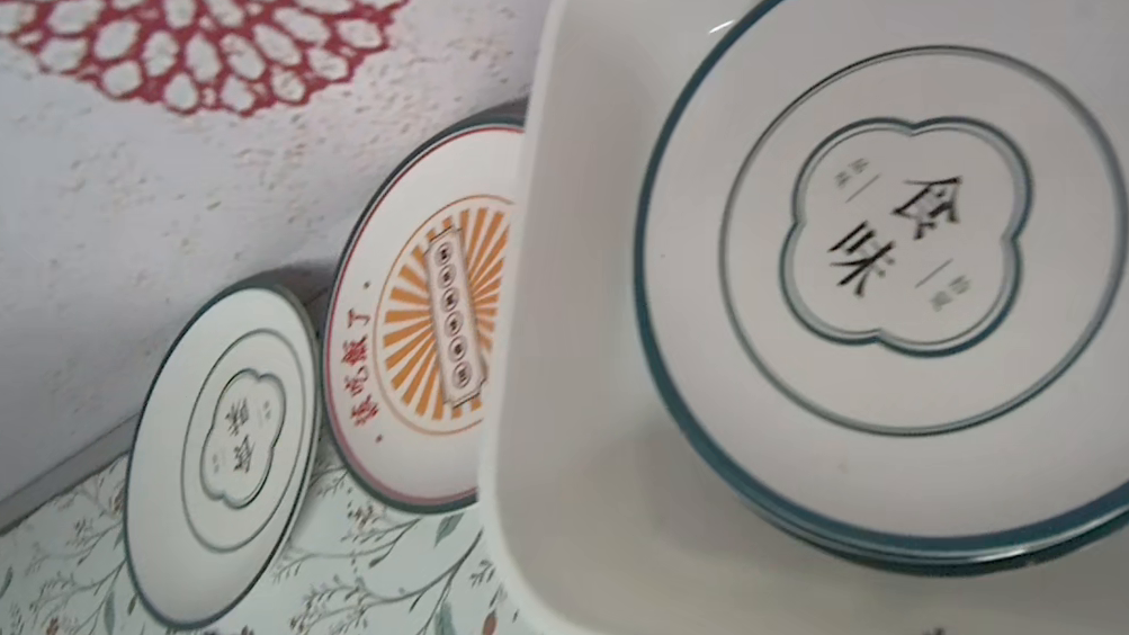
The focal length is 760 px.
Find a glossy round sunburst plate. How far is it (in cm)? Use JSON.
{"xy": [413, 315], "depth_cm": 38.8}
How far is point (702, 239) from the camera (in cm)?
26.9
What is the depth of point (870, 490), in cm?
21.5
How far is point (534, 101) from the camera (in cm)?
28.5
